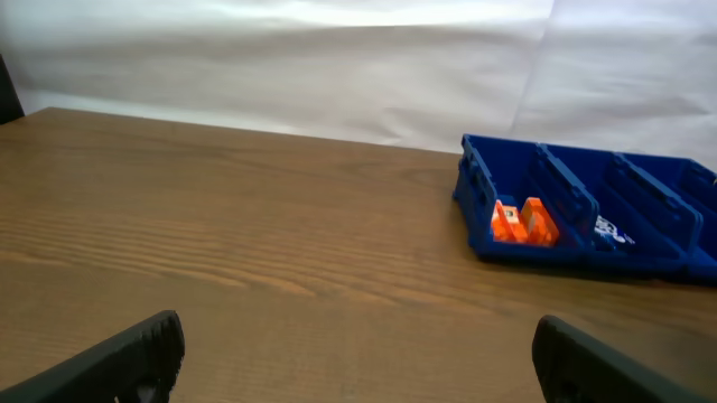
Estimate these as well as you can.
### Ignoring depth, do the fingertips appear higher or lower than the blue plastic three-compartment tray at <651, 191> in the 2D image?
lower

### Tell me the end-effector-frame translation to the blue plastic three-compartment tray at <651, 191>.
right: 306 millimeters, then down: 90 millimeters, then forward: 303 millimeters

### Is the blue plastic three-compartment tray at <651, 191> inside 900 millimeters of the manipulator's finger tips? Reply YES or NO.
YES

